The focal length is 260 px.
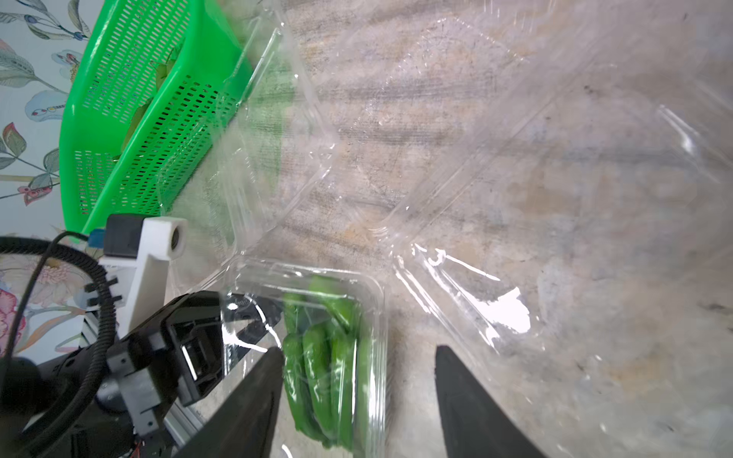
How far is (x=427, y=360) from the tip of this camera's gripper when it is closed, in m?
0.130

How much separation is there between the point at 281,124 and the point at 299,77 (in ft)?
0.177

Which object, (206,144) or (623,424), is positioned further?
(206,144)

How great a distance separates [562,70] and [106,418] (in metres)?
0.396

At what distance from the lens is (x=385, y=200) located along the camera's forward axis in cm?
23.1

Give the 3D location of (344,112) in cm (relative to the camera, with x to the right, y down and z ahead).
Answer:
(-1.4, -10.2, 26.2)

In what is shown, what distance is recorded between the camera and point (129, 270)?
20.3 centimetres

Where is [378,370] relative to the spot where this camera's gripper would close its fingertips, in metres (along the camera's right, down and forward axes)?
(0.017, 0.068, 0.120)

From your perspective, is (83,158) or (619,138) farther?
(83,158)

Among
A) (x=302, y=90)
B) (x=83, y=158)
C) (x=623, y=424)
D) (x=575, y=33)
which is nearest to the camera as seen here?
(x=623, y=424)

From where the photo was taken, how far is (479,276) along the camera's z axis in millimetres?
188

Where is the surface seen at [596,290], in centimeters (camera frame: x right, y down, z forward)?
(14.6, 4.0, 15.6)

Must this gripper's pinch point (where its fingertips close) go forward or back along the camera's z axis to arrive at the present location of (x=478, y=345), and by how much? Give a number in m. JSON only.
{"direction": "forward", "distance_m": 0.090}

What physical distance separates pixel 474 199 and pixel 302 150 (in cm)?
18.5

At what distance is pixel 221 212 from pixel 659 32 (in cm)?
42.8

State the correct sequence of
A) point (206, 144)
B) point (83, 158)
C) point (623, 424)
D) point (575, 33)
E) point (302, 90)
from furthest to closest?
point (83, 158) → point (206, 144) → point (302, 90) → point (575, 33) → point (623, 424)

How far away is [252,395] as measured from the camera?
71 mm

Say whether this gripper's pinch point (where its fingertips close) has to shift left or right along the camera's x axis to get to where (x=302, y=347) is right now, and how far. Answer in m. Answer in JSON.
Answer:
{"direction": "left", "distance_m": 0.045}

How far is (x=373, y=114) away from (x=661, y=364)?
9.80 inches

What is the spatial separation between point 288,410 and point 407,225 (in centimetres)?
21.8

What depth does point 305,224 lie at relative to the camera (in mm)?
274

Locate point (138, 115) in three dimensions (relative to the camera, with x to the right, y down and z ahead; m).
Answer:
(-0.329, -0.145, 0.385)

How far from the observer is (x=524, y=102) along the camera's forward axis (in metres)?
0.184

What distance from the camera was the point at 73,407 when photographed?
17.6 cm

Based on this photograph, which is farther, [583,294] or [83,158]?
[83,158]

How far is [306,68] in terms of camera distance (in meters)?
0.294

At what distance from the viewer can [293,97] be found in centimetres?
30.0
